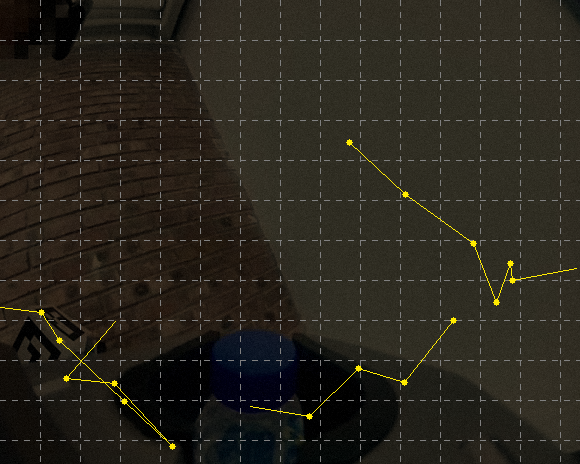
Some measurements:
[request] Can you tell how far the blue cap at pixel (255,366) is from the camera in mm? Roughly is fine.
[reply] The camera sees the blue cap at pixel (255,366) at a depth of 73 mm.
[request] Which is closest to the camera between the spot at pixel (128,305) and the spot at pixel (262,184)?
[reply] In the comparison between the spot at pixel (128,305) and the spot at pixel (262,184), the closer to the camera is the spot at pixel (128,305).
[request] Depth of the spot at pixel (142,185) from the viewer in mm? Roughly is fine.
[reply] The spot at pixel (142,185) is at a depth of 423 mm.
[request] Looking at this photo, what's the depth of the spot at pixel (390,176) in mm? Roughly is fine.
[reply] The range from the camera to the spot at pixel (390,176) is 367 mm.
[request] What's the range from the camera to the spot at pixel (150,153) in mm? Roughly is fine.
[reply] From the viewpoint of this photo, the spot at pixel (150,153) is 468 mm away.
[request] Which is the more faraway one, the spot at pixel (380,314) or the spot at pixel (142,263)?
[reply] Of the spot at pixel (380,314) and the spot at pixel (142,263), the camera is farther from the spot at pixel (380,314).
